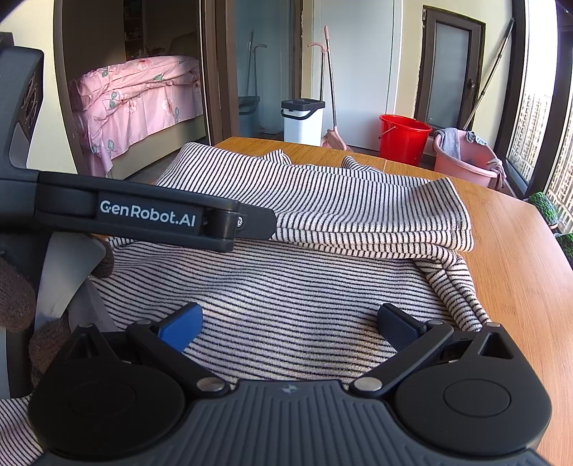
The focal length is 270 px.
**distance camera pixel (345, 192)**
21.8 centimeters

**What's the 3D distance pixel (244, 308) to pixel (385, 213)?**
12.2 centimeters

**Let me check the distance from pixel (345, 192) to pixel (117, 155).**
146.8 centimeters

**Please tell me the depth of pixel (134, 128) as seen from the camera.**
123.8 centimeters

**If I'm looking through this camera, how far away is pixel (447, 131)?**
131.6 centimeters

**Which is closer: pixel (117, 155), pixel (385, 213)?**
Pixel (385, 213)

**Which is farther away in this picture, pixel (296, 65) or pixel (244, 308)?**
Pixel (296, 65)

**Estimate how far pixel (296, 65) lies from pixel (447, 131) in the physical scene.**
112.2 centimeters

